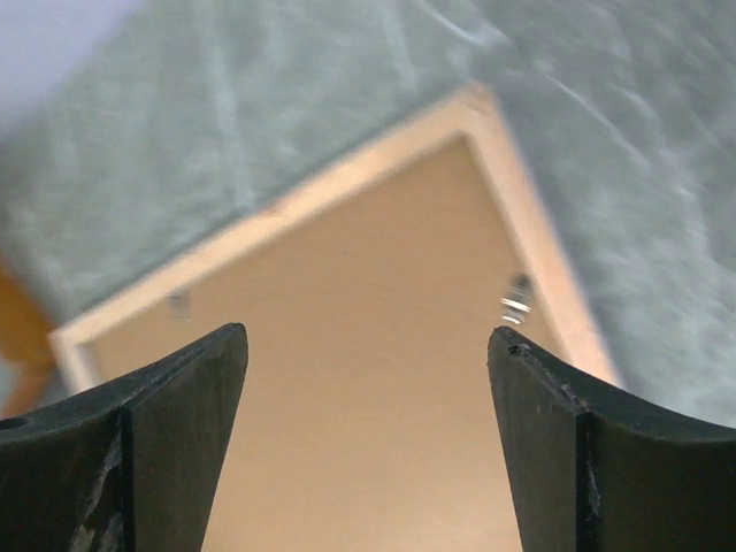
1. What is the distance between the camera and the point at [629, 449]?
Around 0.063 metres
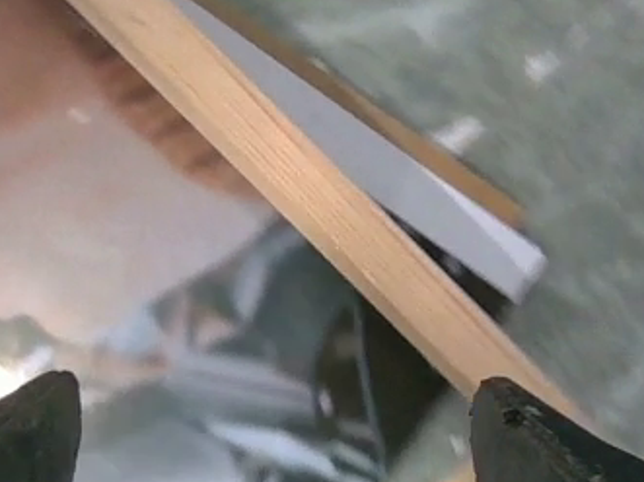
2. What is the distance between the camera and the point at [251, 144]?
Around 0.221 metres
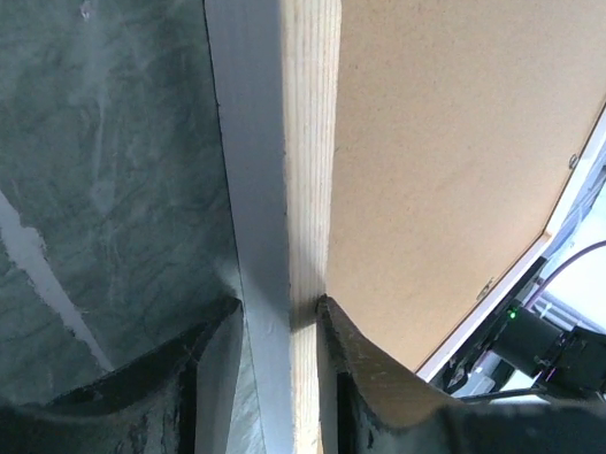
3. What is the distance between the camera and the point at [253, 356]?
Around 0.176 metres
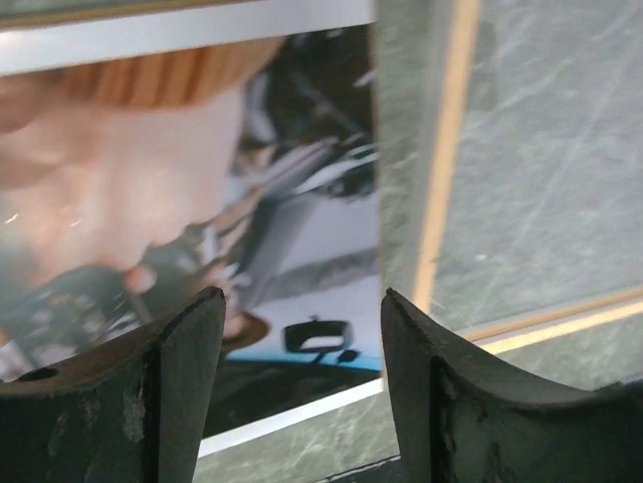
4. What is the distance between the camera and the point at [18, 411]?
Around 0.047 metres
